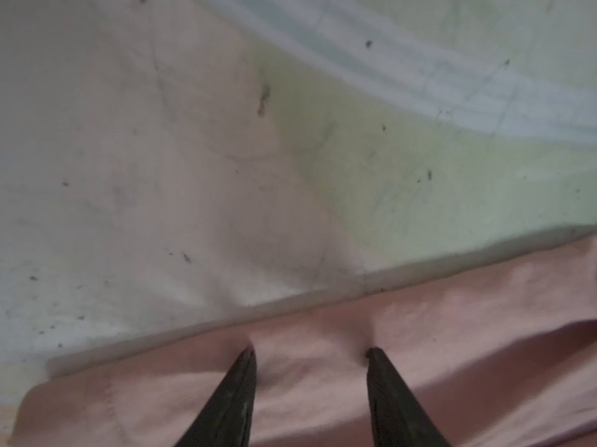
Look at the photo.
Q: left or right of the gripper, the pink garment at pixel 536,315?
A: Looks like right.
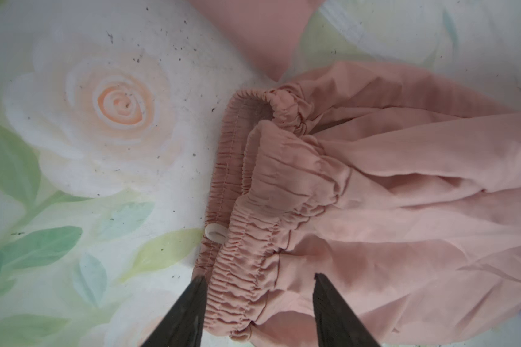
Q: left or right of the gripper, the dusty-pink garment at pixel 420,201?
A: Looks like right.
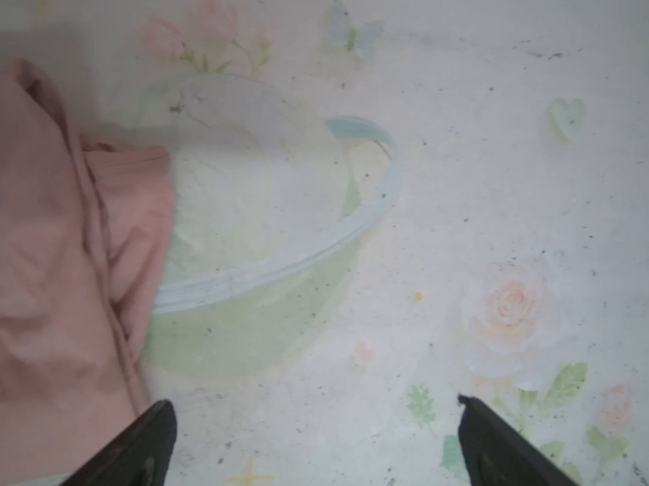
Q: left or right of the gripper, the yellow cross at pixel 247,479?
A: Looks like left.
